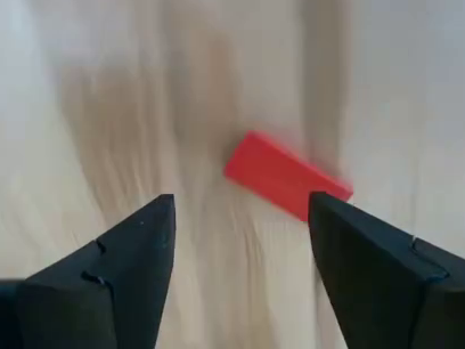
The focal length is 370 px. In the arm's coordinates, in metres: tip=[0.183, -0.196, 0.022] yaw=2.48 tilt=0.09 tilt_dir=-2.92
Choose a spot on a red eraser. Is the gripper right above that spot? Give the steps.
Red eraser: at (264, 167)
Where the gripper would land: (232, 174)
Error right in the image ~ 0.013 m
Error up in the image ~ 0.003 m
Image right, in the arm's axes = (cos(yaw), sin(yaw)) = (cos(2.48), sin(2.48)) = (-0.789, 0.614)
Image up, in the arm's axes = (-sin(yaw), cos(yaw)) = (-0.614, -0.789)
Move = error right * image right + error up * image up = 0.013 * (-0.789, 0.614) + 0.003 * (-0.614, -0.789) = (-0.012, 0.006) m
Goal = tip + move = (0.183, -0.196) + (-0.012, 0.006) = (0.171, -0.190) m
Distance to move = sqrt((-0.012)**2 + 0.006**2) = 0.013 m
Lined up (within 0.02 m)? 0.013 < 0.02, so yes
